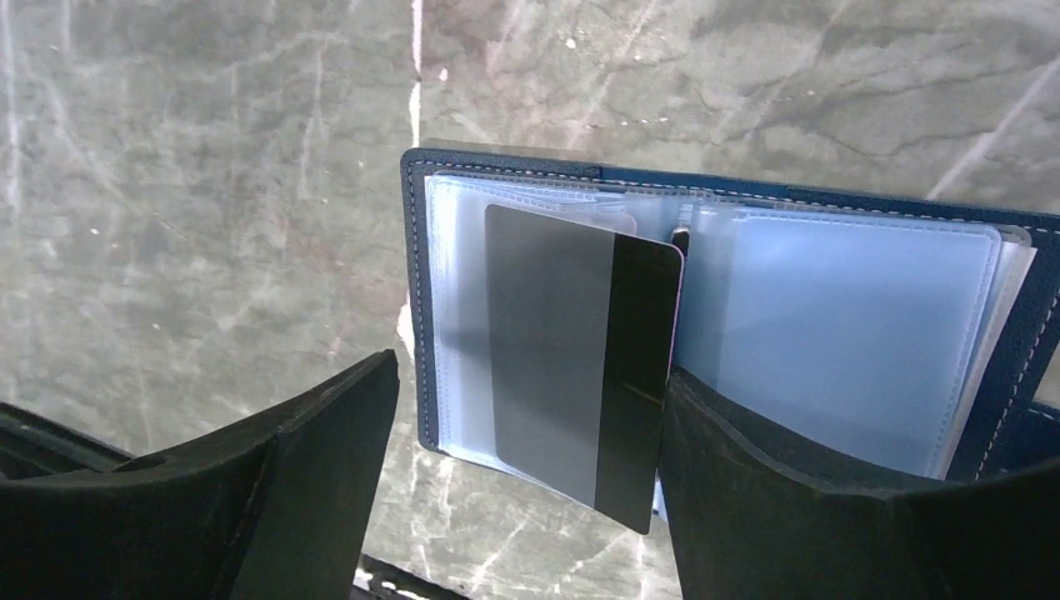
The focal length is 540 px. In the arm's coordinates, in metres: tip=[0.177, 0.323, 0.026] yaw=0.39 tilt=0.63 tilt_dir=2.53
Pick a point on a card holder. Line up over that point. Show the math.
Card holder: pixel (564, 190)
Where the gripper would land: (533, 350)
Error right in the picture ~ 0.008 m
Error up in the picture ~ 0.046 m
Picture right, in the arm's axes = (cos(yaw), sin(yaw)) = (cos(0.39), sin(0.39)) = (0.925, 0.380)
Picture up, in the arm's axes = (-sin(yaw), cos(yaw)) = (-0.380, 0.925)
Move = error right * picture right + error up * picture up = 0.008 * (0.925, 0.380) + 0.046 * (-0.380, 0.925) = (-0.010, 0.046) m
Goal = tip + move = (0.177, 0.323) + (-0.010, 0.046) = (0.167, 0.369) m
Length of the move = sqrt((-0.010)**2 + 0.046**2) = 0.047 m
Lined up before the move (within 0.02 m)? 0.047 >= 0.02, so no
